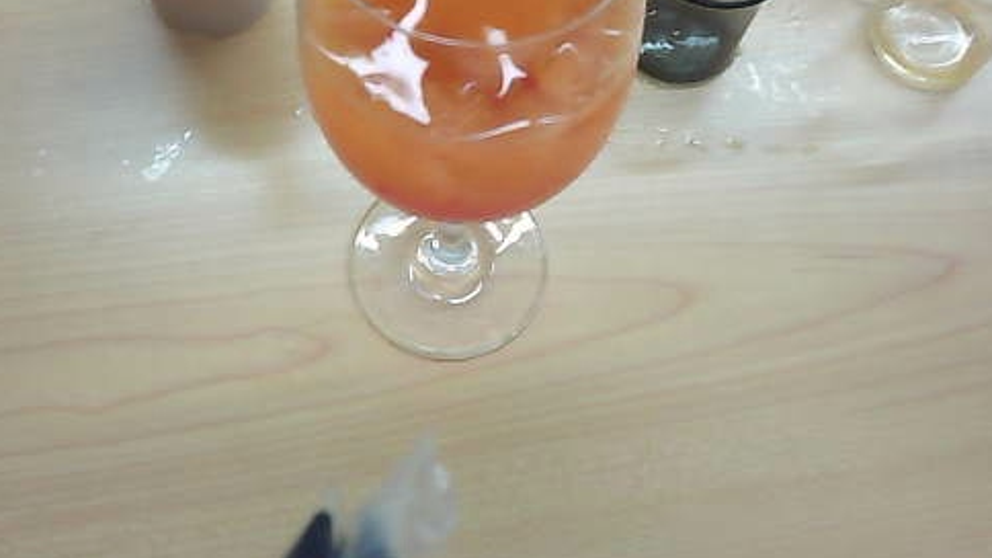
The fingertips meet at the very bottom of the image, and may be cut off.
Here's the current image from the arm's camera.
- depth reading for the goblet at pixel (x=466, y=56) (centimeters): 17.1
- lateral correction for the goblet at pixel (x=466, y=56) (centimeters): 1.5 right
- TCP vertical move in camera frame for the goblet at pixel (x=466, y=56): up
